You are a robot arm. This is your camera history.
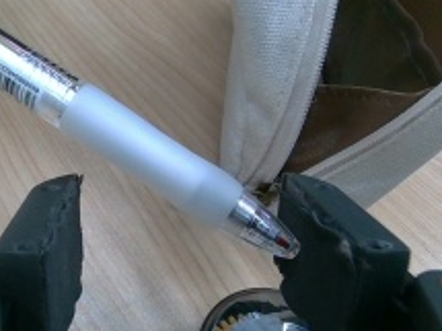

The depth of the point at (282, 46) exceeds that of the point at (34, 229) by 48 millimetres.
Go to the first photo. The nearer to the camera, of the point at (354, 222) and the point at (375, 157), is the point at (354, 222).
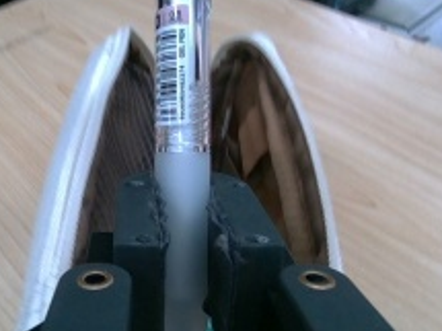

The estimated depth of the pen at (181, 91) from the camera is 90 millimetres.
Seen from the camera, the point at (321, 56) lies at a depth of 388 millimetres.
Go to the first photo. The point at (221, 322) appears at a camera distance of 117 millimetres.
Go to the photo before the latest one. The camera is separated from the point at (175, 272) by 140 millimetres.
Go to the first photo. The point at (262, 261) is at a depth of 156 millimetres.
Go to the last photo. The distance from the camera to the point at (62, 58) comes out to 377 millimetres.
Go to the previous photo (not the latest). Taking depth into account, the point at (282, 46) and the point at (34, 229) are 78 millimetres apart.
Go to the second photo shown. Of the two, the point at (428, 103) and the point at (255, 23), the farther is the point at (255, 23).
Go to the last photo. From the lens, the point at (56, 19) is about 425 millimetres away.
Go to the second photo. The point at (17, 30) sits 409 millimetres from the camera.
